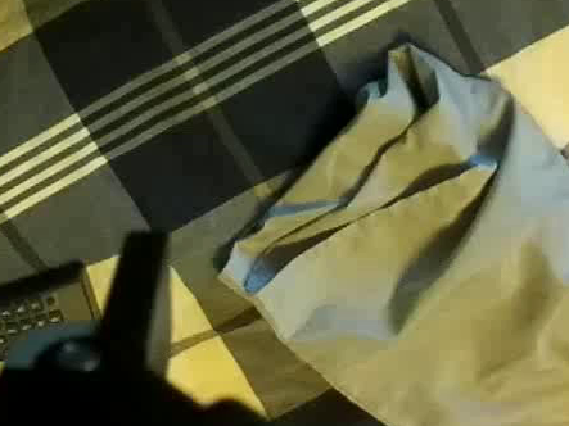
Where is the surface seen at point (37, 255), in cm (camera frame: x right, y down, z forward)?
(-16.4, 2.8, 62.0)

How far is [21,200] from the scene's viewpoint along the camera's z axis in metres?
0.606

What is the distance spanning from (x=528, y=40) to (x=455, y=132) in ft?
0.277

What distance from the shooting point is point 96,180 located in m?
0.605

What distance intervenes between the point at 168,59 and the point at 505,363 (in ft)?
0.943

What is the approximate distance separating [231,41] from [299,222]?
12.2 cm

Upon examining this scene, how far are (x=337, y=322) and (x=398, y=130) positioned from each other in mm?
130

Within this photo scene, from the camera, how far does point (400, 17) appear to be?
58.0cm

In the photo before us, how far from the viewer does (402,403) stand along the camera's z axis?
63.1 cm

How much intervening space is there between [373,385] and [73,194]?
0.232 metres

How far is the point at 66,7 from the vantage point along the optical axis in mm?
589

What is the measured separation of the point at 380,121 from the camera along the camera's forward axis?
562 millimetres

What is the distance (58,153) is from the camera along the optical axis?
0.599 metres

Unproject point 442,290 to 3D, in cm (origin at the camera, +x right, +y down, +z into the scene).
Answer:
(9.6, 4.7, 58.3)

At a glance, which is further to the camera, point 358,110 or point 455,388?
point 455,388

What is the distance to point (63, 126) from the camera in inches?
23.44

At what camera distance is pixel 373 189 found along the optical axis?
22.82 inches

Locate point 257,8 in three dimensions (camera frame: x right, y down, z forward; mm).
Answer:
(-17, -127, 578)

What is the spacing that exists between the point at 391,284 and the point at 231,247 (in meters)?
0.106
